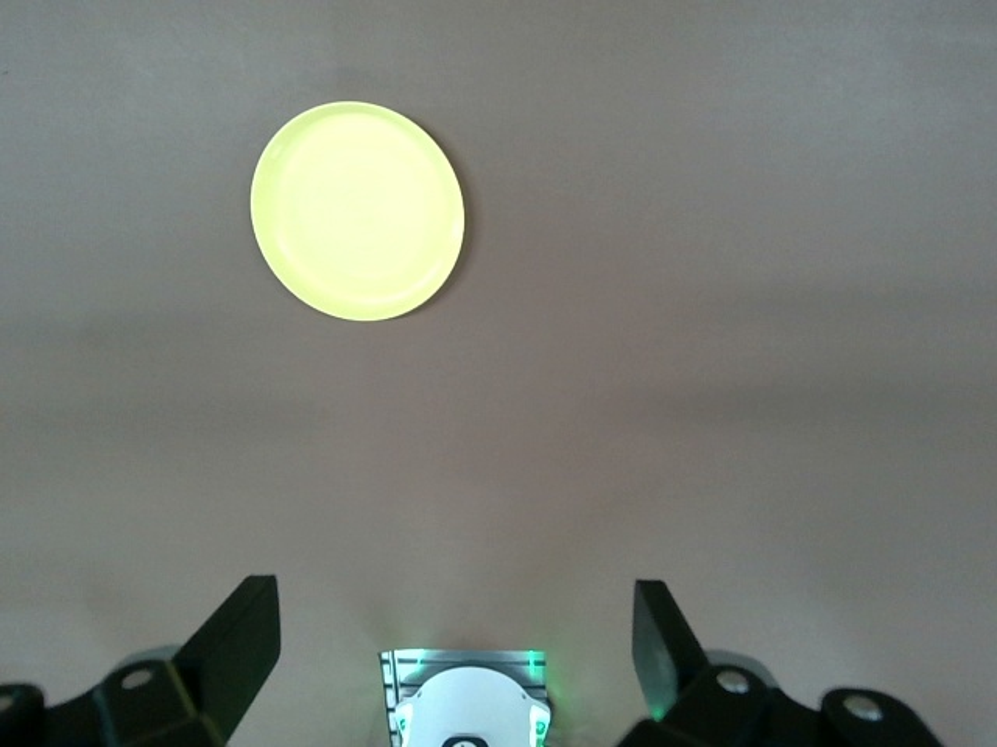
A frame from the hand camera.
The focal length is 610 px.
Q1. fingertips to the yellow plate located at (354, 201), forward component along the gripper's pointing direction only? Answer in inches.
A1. approximately 15.4 inches

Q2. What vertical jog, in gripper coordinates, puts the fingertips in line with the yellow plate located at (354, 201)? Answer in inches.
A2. 6.7 inches up

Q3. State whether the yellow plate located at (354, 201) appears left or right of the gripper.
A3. left

